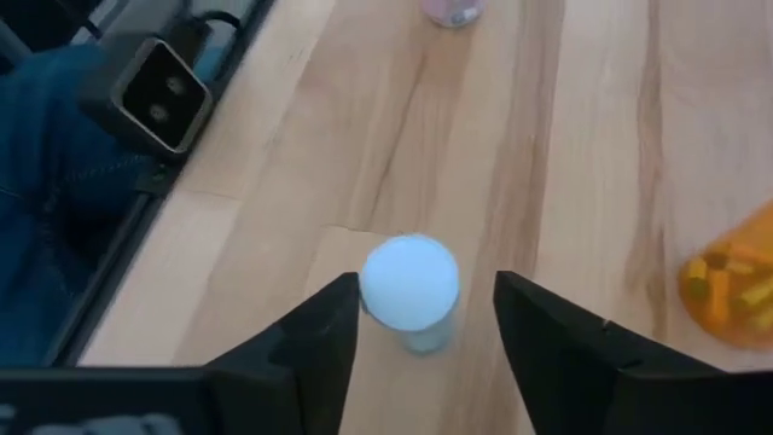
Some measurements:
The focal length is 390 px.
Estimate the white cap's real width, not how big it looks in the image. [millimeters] Around 25 mm
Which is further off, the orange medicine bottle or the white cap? The orange medicine bottle
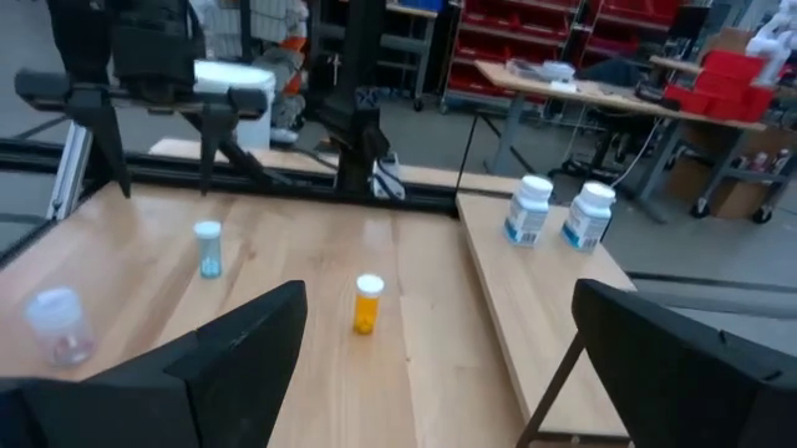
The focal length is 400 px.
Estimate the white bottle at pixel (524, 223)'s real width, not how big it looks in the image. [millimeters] Around 44 mm
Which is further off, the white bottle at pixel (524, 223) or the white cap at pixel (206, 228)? The white bottle
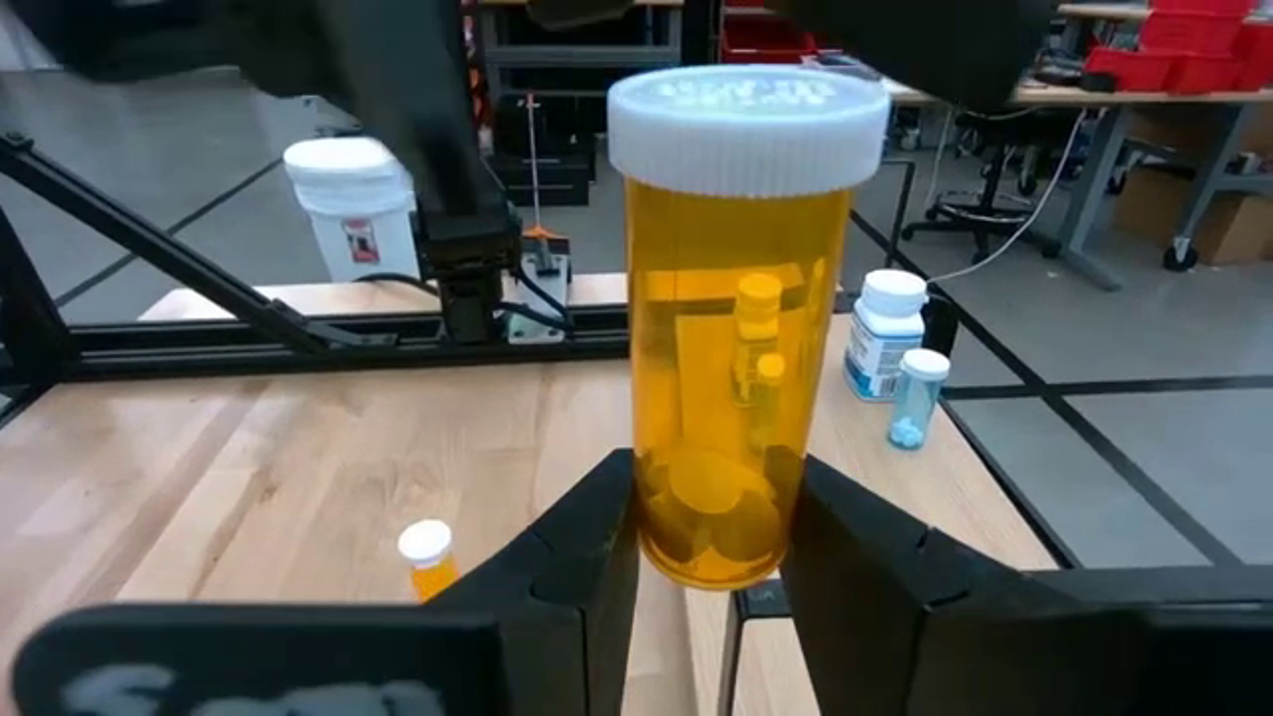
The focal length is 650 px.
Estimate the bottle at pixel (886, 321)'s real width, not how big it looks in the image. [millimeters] Around 46 mm
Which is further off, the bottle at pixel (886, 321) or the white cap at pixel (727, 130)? The bottle
